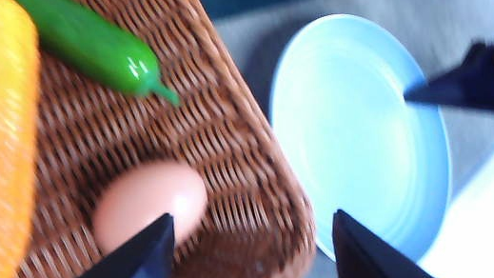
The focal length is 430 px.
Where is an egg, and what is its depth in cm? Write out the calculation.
Position in the image: (153, 189)
Edges: (93, 213), (205, 197)
Apparent span = √((205 − 93)² + (213 − 197)²) = 113 px
True span ≈ 5.5 cm
Distance from the camera = focal length × true span ÷ apparent span = 430 × 5.5 ÷ 113 = 20.9 cm
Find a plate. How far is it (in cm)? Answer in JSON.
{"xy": [366, 151], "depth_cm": 37.0}
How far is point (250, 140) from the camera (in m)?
0.24
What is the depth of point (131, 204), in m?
0.21
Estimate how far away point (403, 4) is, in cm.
46.1
